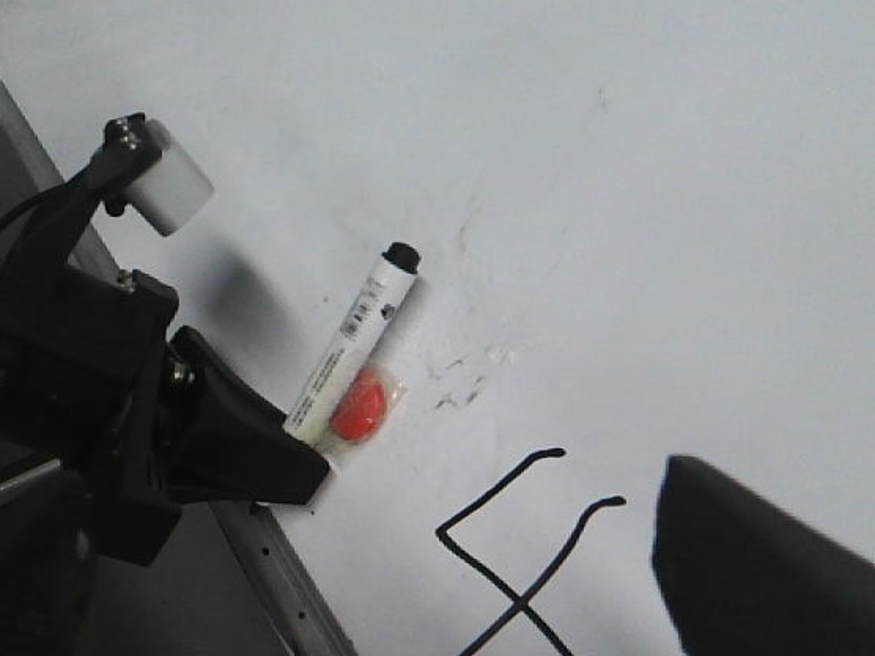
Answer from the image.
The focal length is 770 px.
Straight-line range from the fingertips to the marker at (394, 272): 19 cm.
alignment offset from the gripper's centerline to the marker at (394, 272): Right 1 cm; down 2 cm.
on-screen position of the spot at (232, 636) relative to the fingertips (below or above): Below.
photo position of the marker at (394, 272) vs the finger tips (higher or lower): Higher.
